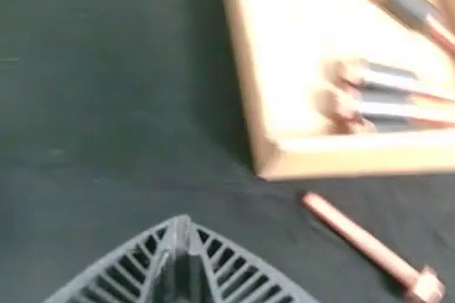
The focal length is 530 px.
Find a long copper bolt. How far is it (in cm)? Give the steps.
Pixel: (367, 247)
Endpoints: (321, 195), (440, 300)
Size in the image = sqrt((440 - 321)^2 + (300 - 195)^2) = 159 px
Real size: about 7.3 cm
Distance = focal length * real size / size in the image = 530 * 7.3 / 159 = 24.3 cm
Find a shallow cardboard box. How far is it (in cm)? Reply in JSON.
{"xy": [396, 155], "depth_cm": 25.9}
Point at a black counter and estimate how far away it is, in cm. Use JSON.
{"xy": [22, 50], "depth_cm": 26.9}
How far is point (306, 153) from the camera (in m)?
0.241
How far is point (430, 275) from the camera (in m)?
0.254
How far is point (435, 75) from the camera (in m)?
0.316
